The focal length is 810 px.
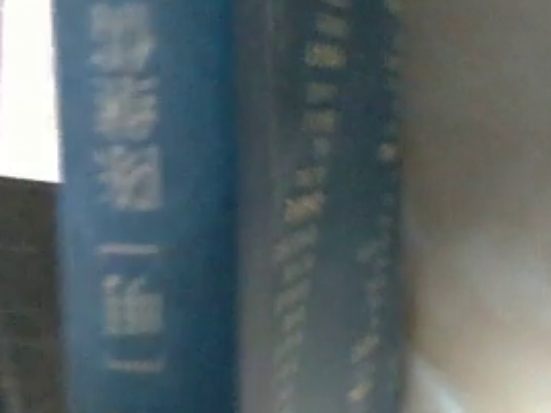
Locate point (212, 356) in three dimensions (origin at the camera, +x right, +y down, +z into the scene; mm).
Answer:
(-4, 9, 49)

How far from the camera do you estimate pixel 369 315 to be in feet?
0.45

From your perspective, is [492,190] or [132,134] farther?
[492,190]

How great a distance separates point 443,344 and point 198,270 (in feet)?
0.37

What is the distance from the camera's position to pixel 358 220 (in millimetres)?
129

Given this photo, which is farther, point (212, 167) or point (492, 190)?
point (492, 190)

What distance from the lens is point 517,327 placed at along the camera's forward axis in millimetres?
139

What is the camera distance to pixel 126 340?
49mm

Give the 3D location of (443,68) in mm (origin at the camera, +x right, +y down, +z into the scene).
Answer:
(29, -24, 145)

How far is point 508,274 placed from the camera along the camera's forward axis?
0.14 m

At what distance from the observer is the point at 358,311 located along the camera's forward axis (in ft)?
0.43

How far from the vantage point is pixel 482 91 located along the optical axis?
0.454ft

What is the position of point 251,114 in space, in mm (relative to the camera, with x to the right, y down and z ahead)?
(-2, -6, 51)

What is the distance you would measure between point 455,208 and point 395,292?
0.02 meters

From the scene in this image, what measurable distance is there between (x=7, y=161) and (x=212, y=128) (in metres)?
0.37

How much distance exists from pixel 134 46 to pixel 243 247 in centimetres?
1.4

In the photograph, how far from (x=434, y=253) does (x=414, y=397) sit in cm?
3.0

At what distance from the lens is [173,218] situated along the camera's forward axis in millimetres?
48

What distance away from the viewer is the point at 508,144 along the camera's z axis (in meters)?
0.14

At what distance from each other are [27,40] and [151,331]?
1.058 ft
